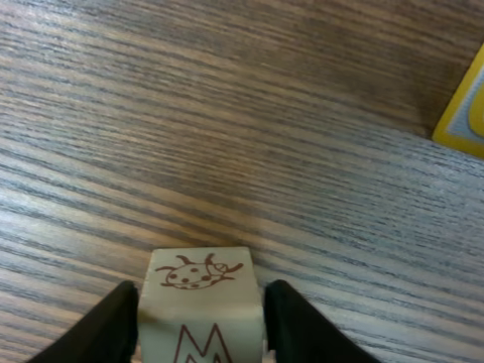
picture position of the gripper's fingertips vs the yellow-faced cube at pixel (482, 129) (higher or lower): lower
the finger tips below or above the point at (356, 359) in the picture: above
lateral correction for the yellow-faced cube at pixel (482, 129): 66mm right
